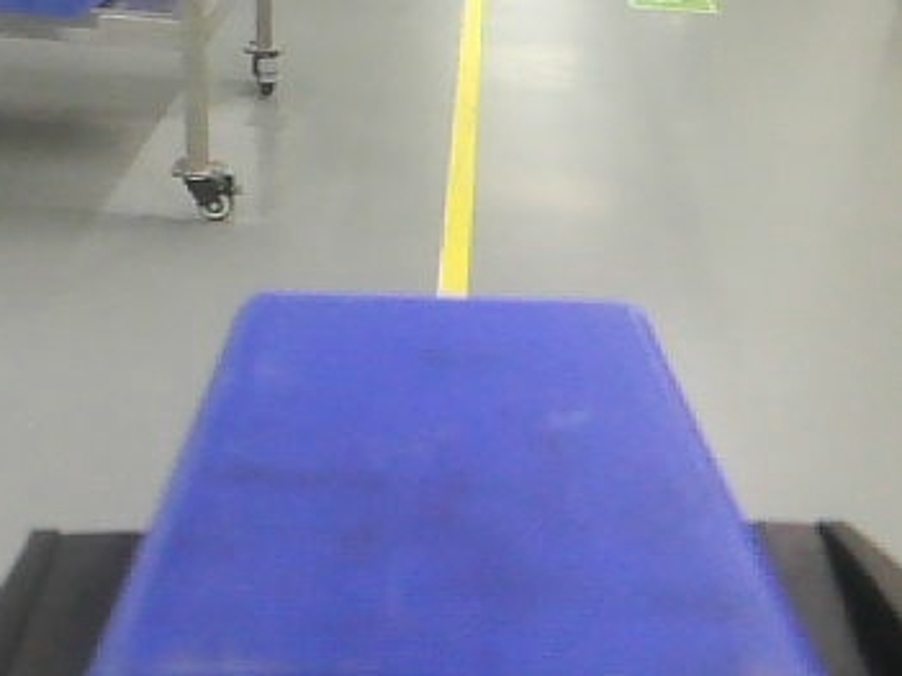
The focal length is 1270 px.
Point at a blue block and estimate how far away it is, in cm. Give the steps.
Position in the image: (453, 656)
Edge pixels: (116, 610), (787, 610)
Apparent size = 787 - 116 = 671 px
True size ~ 4.1 cm
Distance from the camera = focal length * true size / apparent size = 1270 * 4.1 / 671 = 7.8 cm
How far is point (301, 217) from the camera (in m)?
2.46
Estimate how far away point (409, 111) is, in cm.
298.1
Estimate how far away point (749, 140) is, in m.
2.91
